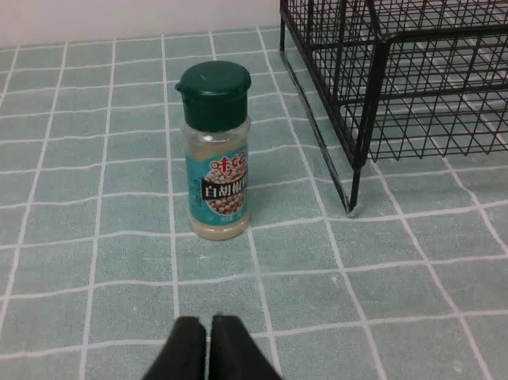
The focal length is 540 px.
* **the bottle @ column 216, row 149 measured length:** 0.104 m
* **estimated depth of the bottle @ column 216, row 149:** 0.285 m
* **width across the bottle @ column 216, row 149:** 0.034 m
